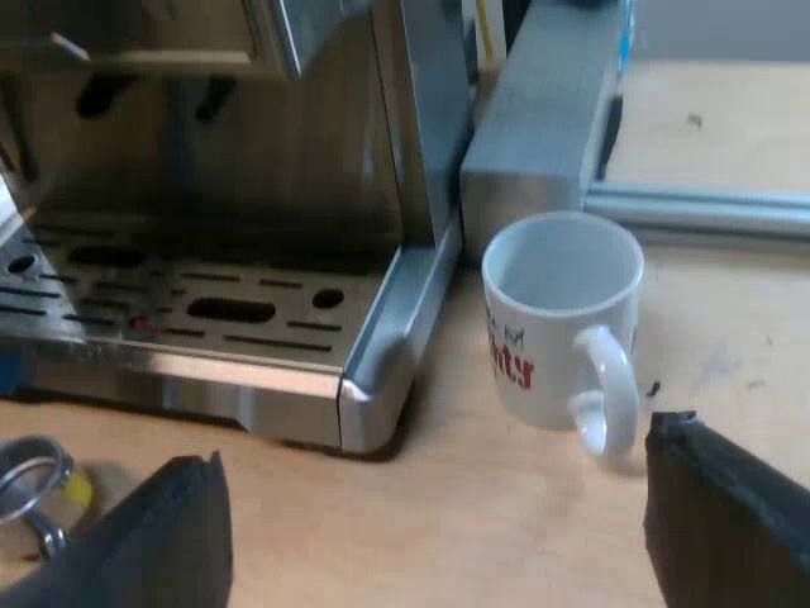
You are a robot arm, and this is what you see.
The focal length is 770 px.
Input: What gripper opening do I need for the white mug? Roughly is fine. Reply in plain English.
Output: The white mug: about 76 mm.
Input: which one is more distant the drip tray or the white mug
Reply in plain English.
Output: The drip tray is more distant.
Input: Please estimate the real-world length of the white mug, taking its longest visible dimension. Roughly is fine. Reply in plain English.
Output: Roughly 121 mm.
